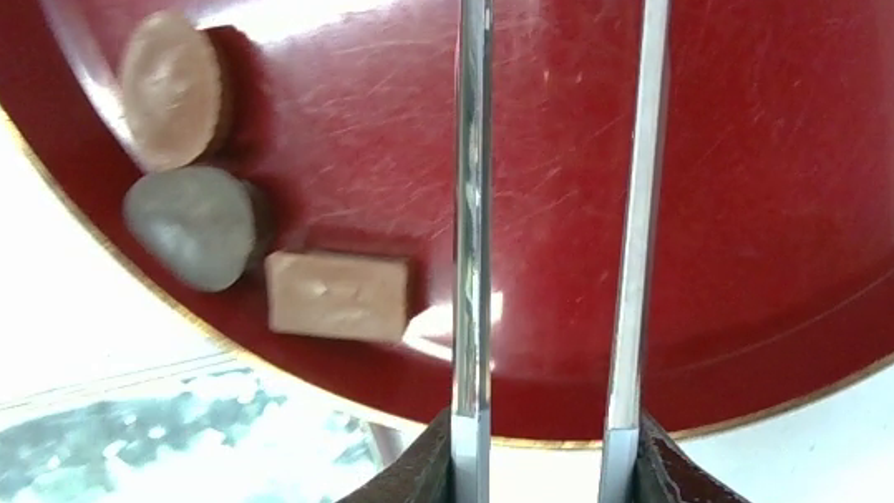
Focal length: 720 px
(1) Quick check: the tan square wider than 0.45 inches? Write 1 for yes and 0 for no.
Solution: 1
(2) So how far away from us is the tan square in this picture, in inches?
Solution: 7
